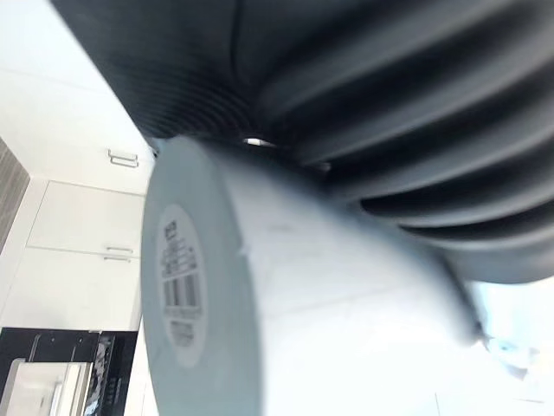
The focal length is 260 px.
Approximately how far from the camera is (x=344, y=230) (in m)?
0.062

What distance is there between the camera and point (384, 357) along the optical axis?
59 mm

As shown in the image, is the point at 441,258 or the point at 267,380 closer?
the point at 267,380

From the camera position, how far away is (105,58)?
2.43 inches

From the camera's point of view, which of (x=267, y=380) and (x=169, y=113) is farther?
(x=169, y=113)

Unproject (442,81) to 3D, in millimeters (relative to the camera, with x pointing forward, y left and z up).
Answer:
(48, -29, 24)

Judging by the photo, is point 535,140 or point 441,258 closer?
point 535,140

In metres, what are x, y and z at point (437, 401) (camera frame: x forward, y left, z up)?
(0.064, -0.037, -0.046)

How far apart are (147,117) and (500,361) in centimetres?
11.8

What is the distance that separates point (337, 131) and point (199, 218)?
0.038 metres

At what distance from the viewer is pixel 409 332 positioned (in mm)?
63

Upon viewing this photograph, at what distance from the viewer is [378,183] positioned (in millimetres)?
59

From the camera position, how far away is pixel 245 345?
0.052 meters

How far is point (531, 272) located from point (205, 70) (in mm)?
88

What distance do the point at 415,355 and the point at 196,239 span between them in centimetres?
6.0

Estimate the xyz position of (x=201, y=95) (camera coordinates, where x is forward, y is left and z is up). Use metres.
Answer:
(0.066, 0.021, 0.030)

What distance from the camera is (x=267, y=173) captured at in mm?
61

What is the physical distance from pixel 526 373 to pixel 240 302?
0.075m

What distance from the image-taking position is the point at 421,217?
0.060m

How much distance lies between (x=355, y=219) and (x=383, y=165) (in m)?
0.015

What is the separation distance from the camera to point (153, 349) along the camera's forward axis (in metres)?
0.088
